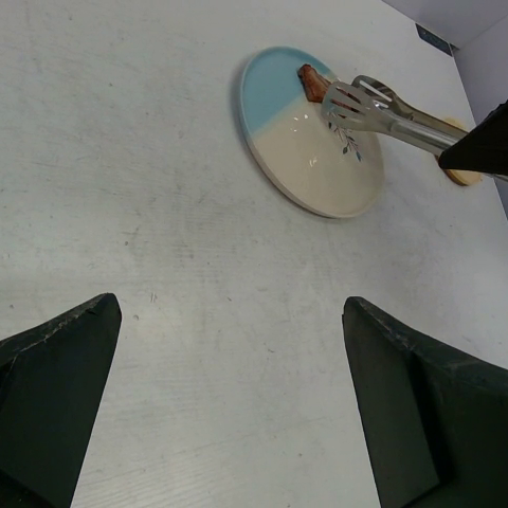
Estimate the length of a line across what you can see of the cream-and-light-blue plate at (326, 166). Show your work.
Real size ≈ 20.4 cm
Edge pixels: (254, 57), (360, 213)
Size in pixels = √((360 − 254)² + (213 − 57)²) = 189 px
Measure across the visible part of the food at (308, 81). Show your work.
Real size ≈ 4.1 cm
Edge pixels: (297, 72), (324, 95)
Size in pixels = √((324 − 297)² + (95 − 72)²) = 35 px
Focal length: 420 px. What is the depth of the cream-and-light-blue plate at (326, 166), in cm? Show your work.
Distance = focal length × real size / size in pixels = 420 × 20.4 / 189 = 45.3 cm
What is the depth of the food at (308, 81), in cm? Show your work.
Distance = focal length × real size / size in pixels = 420 × 4.1 / 35 = 49.2 cm
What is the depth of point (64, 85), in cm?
31.8
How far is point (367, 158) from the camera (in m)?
0.507
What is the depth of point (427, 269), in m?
0.520
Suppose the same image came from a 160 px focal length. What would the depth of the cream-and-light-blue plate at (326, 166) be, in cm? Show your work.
Distance = focal length × real size / size in pixels = 160 × 20.4 / 189 = 17.3 cm
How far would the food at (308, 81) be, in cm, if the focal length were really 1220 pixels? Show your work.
Distance = focal length × real size / size in pixels = 1220 × 4.1 / 35 = 142.9 cm
